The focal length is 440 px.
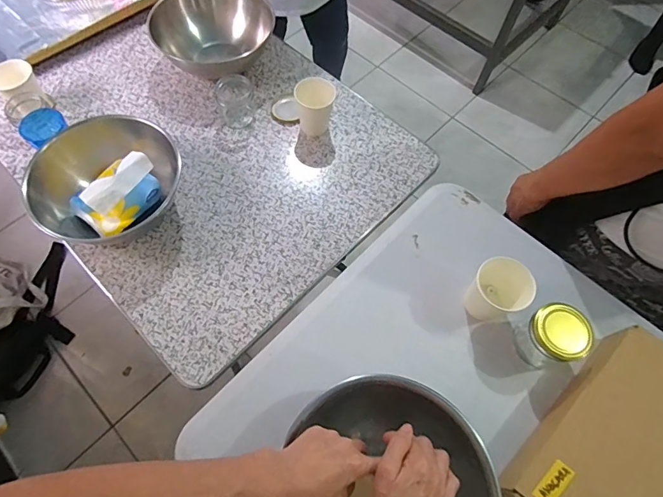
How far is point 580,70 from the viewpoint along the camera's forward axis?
177.0 centimetres

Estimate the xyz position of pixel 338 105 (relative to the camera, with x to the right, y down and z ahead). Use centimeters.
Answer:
(1.2, -28.6, 85.7)

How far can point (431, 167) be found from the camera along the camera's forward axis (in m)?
0.807

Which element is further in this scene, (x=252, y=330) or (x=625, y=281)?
(x=625, y=281)

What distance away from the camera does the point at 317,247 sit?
73.0 centimetres

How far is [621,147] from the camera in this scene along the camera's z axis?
54.5 cm

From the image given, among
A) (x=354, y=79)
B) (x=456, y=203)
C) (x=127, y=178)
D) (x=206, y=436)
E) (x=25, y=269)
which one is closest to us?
(x=206, y=436)

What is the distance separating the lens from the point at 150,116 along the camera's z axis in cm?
81.9

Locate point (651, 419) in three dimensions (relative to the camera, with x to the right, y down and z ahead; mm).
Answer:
(348, 186, 499)

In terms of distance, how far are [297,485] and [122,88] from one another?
0.794 metres

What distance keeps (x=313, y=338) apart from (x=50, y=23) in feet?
2.800

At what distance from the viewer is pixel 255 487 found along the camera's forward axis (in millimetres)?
397

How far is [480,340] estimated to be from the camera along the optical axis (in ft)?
2.055

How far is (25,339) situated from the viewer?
3.931ft

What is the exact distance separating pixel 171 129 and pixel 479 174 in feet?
3.935

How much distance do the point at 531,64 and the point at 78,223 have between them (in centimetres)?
180.0

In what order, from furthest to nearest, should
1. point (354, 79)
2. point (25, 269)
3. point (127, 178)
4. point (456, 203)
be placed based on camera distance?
point (354, 79) > point (25, 269) > point (456, 203) > point (127, 178)

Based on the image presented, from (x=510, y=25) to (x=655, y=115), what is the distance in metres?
1.134

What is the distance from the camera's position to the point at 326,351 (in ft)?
2.057

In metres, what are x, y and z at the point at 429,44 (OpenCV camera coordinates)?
(0.409, -0.859, 1.820)

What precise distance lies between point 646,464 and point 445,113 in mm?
1412

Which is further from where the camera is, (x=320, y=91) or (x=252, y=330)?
(x=320, y=91)

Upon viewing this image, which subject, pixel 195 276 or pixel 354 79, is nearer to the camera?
pixel 195 276
